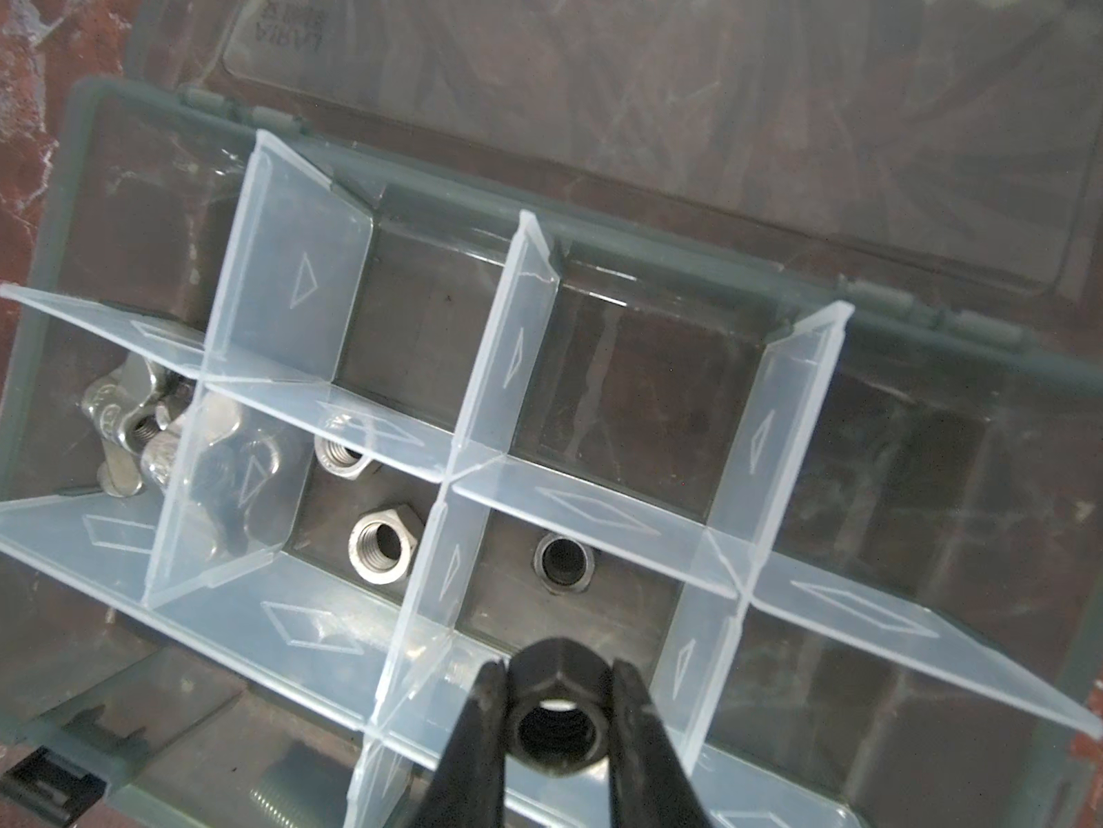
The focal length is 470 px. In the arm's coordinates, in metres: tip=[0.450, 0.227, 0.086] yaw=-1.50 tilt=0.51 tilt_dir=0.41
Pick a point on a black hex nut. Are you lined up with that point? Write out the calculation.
Black hex nut: at (555, 688)
Where the gripper would land: (546, 684)
Error right in the picture ≈ 0.003 m
Error up in the picture ≈ 0.005 m
Picture right, in the arm's axes = (cos(yaw), sin(yaw)) = (cos(-1.50), sin(-1.50)) = (0.071, -0.997)
Picture up, in the arm's axes = (-sin(yaw), cos(yaw)) = (0.997, 0.071)
Move = error right × picture right + error up × picture up = 0.003 × (0.071, -0.997) + 0.005 × (0.997, 0.071) = (0.005, -0.003) m
Target = tip + move = (0.450, 0.227) + (0.005, -0.003) = (0.455, 0.224) m
Length of the move = √(0.005² + (-0.003)²) = 0.006 m
Lined up (within 0.02 m)? 0.006 < 0.02, so yes
